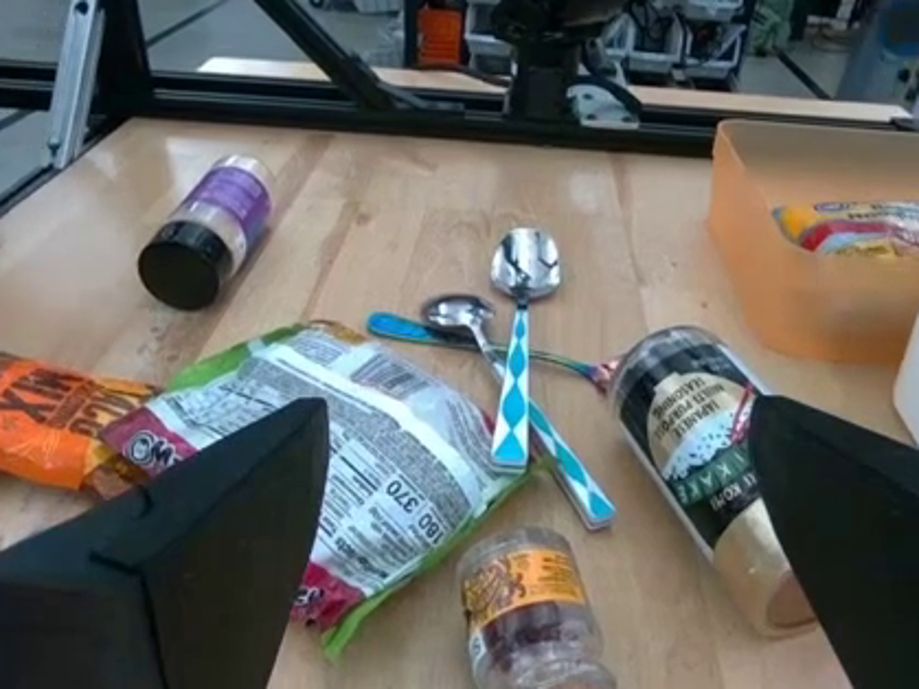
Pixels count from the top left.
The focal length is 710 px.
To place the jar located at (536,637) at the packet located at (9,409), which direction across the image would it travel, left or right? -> left
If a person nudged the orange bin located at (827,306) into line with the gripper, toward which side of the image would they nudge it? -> left
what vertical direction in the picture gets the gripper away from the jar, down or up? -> up
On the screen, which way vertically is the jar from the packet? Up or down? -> down
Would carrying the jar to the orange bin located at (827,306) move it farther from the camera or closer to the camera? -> farther
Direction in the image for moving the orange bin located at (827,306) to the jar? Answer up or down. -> down
